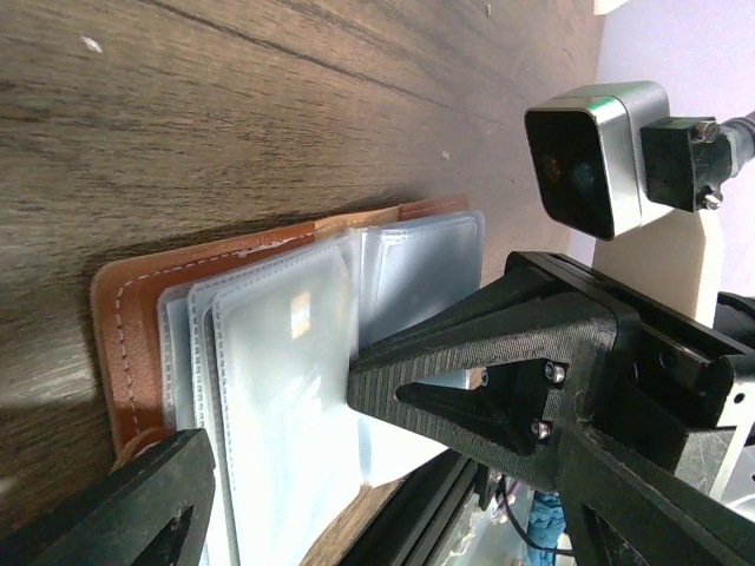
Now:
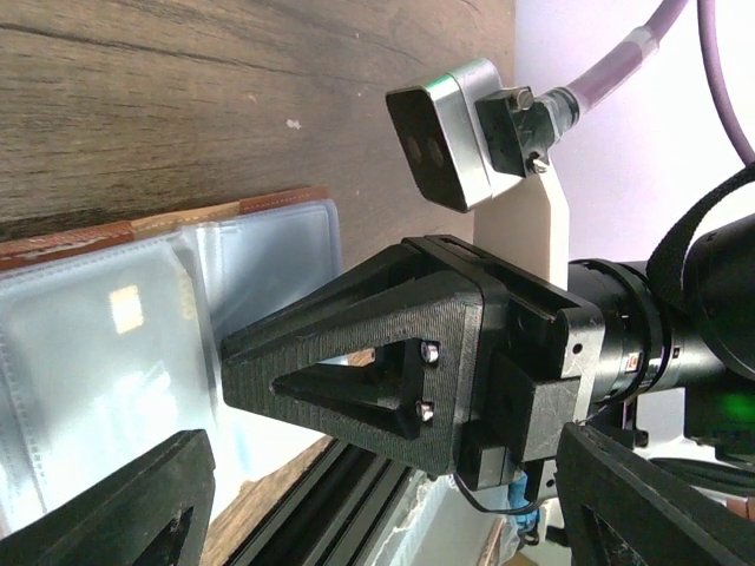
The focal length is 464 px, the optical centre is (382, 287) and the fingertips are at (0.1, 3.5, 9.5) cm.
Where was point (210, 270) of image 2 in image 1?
[368, 278]
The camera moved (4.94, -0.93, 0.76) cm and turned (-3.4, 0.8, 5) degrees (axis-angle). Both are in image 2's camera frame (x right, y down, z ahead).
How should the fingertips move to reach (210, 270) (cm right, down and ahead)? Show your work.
In image 1: (368, 278)
Lens distortion: small
Corrected for the turn = (368, 278) rotated by (3.4, -0.8, -5) degrees = (360, 252)
Disparity in x = 360 − 210 = 150 px
Pixels from centre = 360 − 382 = -22 px
Depth = (focal length × move right − pixels from centre × move ahead) / disparity = (464 × 4.94 − (-22) × 0.76) / 150 = (2292.16 − (-16.72)) / 150 = 2308.88 / 150 = 15.4 cm
Right of the camera = (x − centre x) × depth / focal length = (210 − 382) × 15.4 / 464 = -5.7 cm
Down from the camera = (y − centre y) × depth / focal length = (270 − 287) × 15.4 / 464 = -0.6 cm
From the fingertips = (right, down, depth) − fingertips = (-5.7, -0.6, 15.4) − (0.1, 3.5, 9.5) = (-5.8, -4.1, 5.9) cm
Is that point where the fingertips would close? no
